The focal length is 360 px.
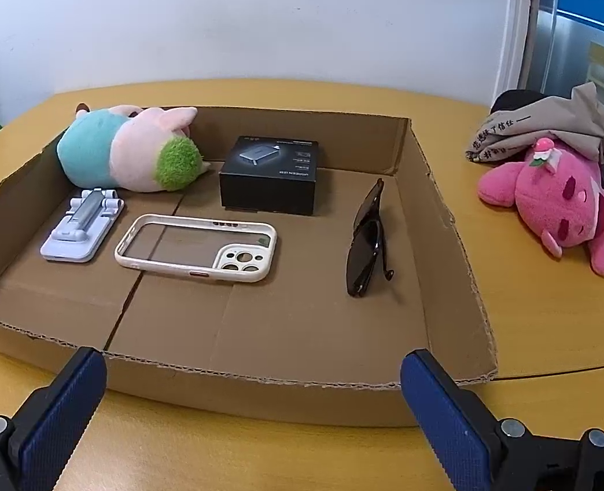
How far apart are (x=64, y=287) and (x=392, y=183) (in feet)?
1.312

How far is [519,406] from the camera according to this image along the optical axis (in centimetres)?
22.8

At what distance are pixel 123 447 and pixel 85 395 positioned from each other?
15.1 centimetres

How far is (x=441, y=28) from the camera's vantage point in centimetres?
72.4

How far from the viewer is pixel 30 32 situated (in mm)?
685

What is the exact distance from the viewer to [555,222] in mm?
348

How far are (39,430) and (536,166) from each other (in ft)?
1.585

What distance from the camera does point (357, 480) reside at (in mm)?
190

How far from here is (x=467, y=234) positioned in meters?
0.391

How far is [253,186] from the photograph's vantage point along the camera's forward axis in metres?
0.360

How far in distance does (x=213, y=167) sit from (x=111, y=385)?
0.323 metres

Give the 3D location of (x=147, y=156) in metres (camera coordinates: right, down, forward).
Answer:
(-0.162, -0.095, 0.344)

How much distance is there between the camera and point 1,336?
17.1cm

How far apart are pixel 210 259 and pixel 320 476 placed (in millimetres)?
213

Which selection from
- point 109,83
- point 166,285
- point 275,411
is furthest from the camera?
point 109,83

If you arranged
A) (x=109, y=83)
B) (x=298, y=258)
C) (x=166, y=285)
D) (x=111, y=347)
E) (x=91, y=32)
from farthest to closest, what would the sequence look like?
(x=109, y=83) → (x=91, y=32) → (x=298, y=258) → (x=166, y=285) → (x=111, y=347)

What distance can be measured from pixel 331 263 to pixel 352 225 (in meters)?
0.066

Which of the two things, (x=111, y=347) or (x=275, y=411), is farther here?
(x=111, y=347)

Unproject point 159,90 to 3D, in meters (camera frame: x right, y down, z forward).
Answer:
(-0.345, -0.389, 0.774)

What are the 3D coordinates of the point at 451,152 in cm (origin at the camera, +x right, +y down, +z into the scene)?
(26.3, -15.8, 56.5)

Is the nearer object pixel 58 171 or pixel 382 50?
pixel 58 171

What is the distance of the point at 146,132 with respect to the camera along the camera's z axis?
13.58 inches
